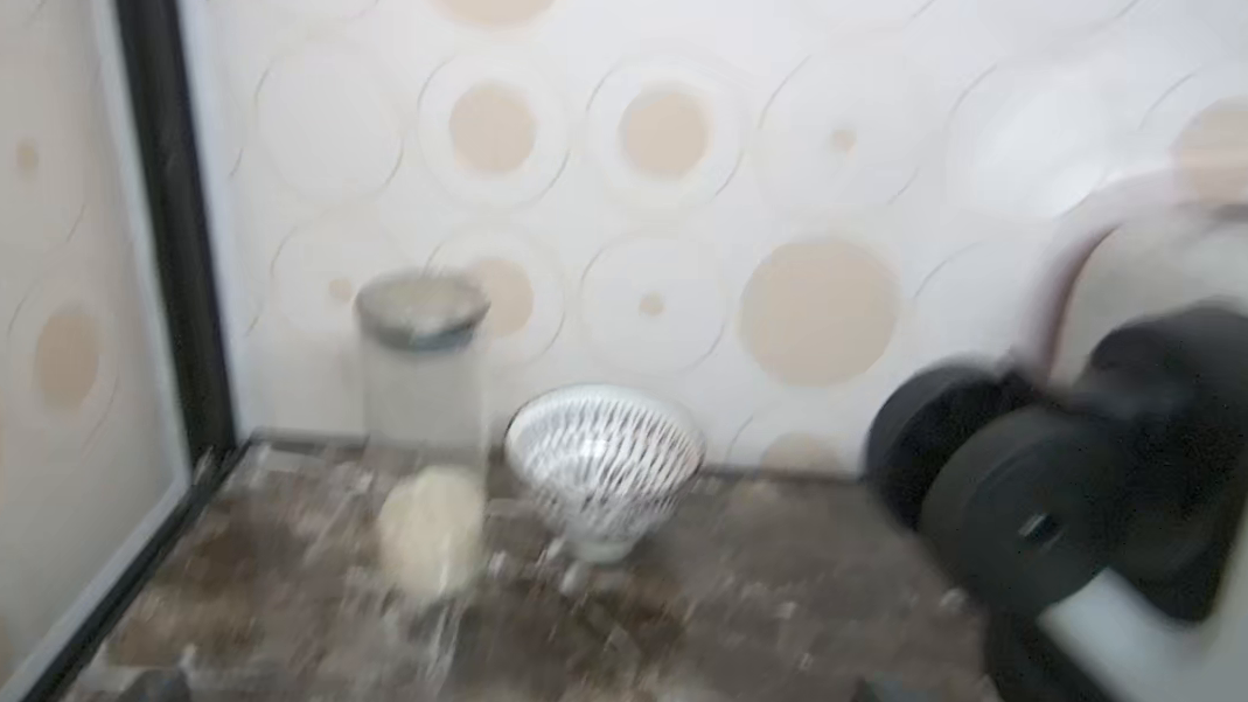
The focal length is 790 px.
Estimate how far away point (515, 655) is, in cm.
38.7
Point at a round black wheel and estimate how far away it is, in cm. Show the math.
Position in the image: (1023, 500)
Edges: (953, 576), (1113, 436)
Span in pixels = √((1113 - 953)² + (576 - 436)²) = 213 px
Actual span ≈ 5.4 cm
Distance = focal length · actual span / span in pixels = 790 · 5.4 / 213 = 20.0 cm
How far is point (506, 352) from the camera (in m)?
0.568
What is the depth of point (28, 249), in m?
0.428
